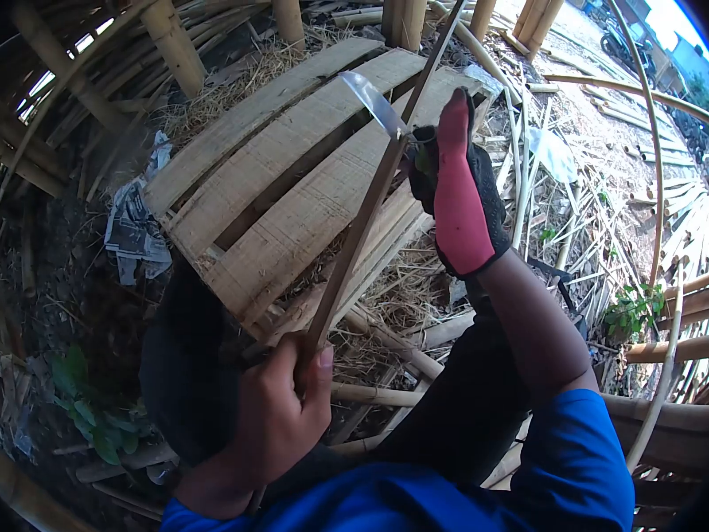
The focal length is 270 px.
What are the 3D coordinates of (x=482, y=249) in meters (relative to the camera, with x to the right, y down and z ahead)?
(0.101, -0.012, 0.198)

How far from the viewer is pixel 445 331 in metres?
0.675

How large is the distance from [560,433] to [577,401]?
0.145ft

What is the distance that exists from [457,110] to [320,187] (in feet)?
0.707

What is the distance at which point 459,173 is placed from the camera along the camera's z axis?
175mm

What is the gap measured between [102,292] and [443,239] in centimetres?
107.7

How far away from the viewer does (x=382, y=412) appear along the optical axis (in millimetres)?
655

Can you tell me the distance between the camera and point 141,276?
2.208 feet

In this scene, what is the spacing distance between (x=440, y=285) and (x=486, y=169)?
595 millimetres

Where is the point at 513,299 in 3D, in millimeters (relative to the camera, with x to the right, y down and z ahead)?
(155, 33, 231)

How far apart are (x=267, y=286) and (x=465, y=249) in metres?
0.209

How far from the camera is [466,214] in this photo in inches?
7.39

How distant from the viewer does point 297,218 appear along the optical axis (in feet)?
1.061

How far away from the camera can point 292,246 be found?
31.1 cm

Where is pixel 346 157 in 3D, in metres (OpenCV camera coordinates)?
(-0.010, -0.149, 0.353)

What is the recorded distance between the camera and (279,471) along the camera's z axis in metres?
0.183

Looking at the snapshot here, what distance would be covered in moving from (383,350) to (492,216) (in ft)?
1.617

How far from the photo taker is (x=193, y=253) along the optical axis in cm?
31.3
